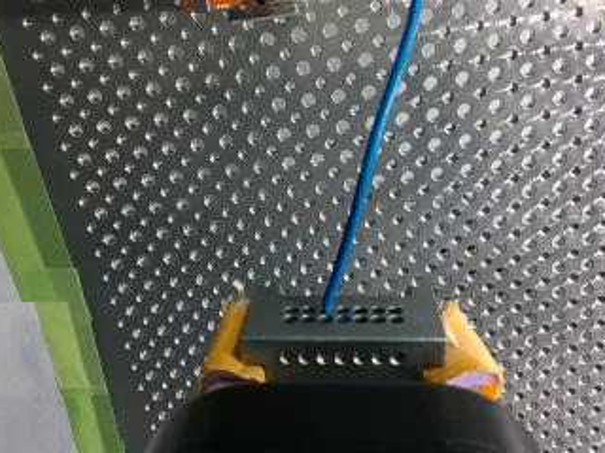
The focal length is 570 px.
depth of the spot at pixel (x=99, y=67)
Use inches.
Approximately 15.0 inches.
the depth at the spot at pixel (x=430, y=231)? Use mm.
400 millimeters or so.
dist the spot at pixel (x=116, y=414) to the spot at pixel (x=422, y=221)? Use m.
0.302 meters or so.
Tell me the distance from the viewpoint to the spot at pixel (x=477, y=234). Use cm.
Approximately 39.7 centimeters.
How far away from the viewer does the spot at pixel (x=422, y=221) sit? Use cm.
Approximately 39.8 centimeters.
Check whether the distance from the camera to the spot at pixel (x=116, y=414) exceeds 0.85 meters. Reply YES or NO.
NO
